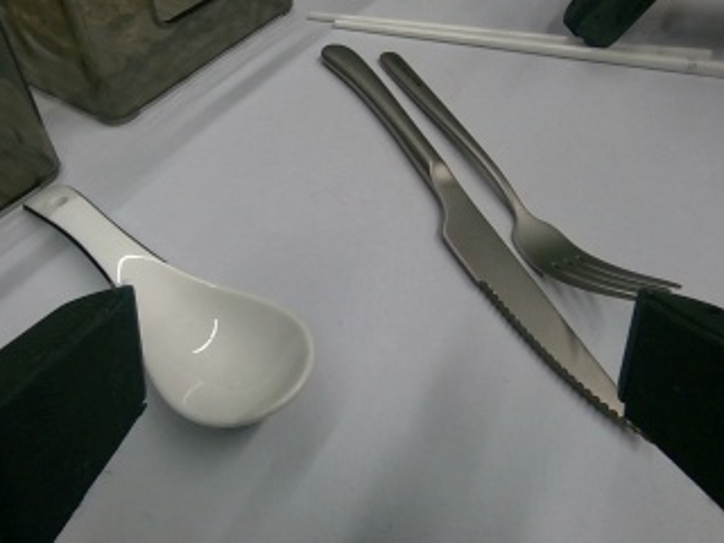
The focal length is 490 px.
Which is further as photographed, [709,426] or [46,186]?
[46,186]

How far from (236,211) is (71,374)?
0.14 meters

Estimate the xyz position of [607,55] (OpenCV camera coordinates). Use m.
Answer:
(0.147, -0.130, 0.300)

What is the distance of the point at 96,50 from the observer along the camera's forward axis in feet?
0.62

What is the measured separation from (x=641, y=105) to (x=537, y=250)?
143mm

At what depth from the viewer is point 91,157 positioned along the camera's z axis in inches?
7.96

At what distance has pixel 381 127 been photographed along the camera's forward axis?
0.24 metres

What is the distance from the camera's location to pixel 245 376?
14.5 centimetres

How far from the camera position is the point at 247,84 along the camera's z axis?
246mm

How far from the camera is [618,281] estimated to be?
189 mm

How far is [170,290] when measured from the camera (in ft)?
0.51

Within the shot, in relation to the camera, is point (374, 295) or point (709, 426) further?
point (374, 295)

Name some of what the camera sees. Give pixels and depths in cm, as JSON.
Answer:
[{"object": "white spoon", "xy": [220, 349], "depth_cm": 15.1}, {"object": "knife", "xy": [489, 256], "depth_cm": 19.2}, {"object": "fork", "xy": [548, 238], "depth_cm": 20.2}]

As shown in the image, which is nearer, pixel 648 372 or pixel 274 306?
pixel 648 372

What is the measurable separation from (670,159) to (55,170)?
28.2 cm

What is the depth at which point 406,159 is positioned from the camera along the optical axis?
22.5 cm

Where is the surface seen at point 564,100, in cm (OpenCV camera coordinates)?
(10.9, -9.3, 27.1)

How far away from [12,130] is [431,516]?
0.19 m
